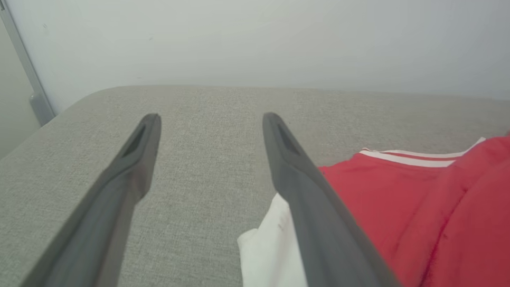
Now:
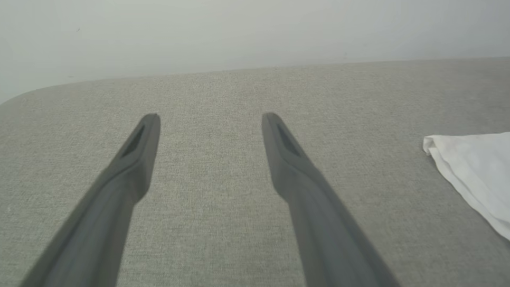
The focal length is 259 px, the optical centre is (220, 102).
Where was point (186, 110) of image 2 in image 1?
[255, 124]
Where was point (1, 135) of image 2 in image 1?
[92, 125]
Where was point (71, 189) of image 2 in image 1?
[158, 182]
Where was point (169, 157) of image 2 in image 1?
[243, 166]
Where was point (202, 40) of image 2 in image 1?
[265, 56]
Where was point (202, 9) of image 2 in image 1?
[269, 27]
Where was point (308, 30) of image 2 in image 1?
[374, 56]
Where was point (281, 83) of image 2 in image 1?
[347, 108]
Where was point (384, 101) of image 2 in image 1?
[457, 139]
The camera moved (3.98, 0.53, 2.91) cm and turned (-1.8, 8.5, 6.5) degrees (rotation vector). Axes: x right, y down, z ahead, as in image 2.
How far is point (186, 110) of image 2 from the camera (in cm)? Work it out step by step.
Match in image 1: (255, 124)
Lens distortion: small
Without the rotation = (255, 124) rotated by (1.8, -8.5, -6.5) degrees = (218, 114)
Parallax in x = 218 − 186 = 32 px
Pixels from centre = 218 − 220 = -2 px
Depth = (focal length × move right − pixels from centre × move ahead) / parallax = (259 × 3.98 − (-2) × 2.91) / 32 = (1030.82 − (-5.82)) / 32 = 1036.64 / 32 = 32.4 cm
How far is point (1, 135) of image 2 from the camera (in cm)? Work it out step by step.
Match in image 1: (92, 125)
Lens distortion: too large to triangulate
Estimated depth ≈ 32.0 cm
